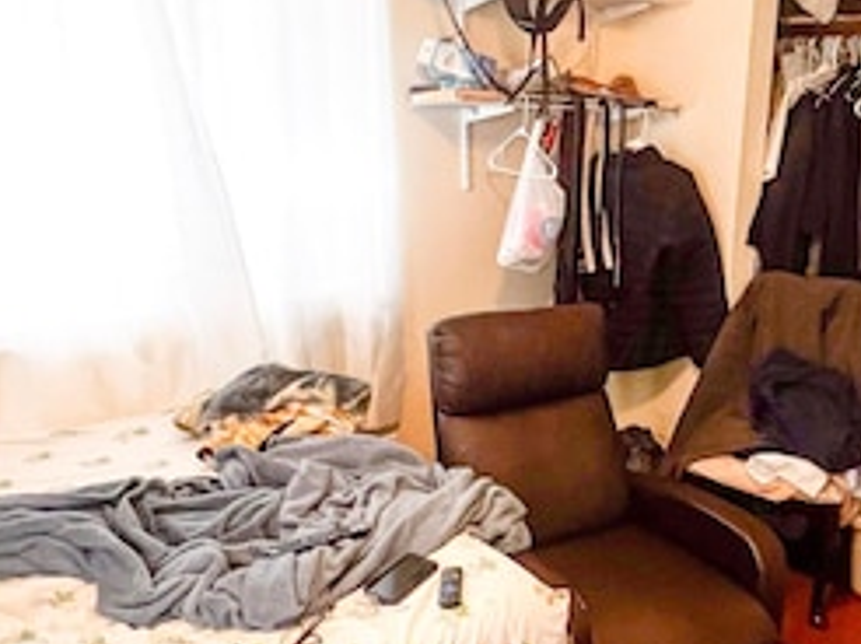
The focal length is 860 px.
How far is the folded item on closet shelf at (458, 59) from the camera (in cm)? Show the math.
Opposite edges: (414, 61), (494, 62)
Physical span ~ 24.3 cm
Span in the image = sqrt((494 - 414)**2 + (62 - 61)**2) = 80 px
Distance from the camera = focal length * physical span / span in the image = 860 * 24.3 / 80 = 261.2 cm
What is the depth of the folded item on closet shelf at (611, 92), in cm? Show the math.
Opposite edges: (557, 85), (654, 101)
Physical span ~ 34.3 cm
Span in the image = sqrt((654 - 557)**2 + (101 - 85)**2) = 98 px
Distance from the camera = focal length * physical span / span in the image = 860 * 34.3 / 98 = 301.0 cm
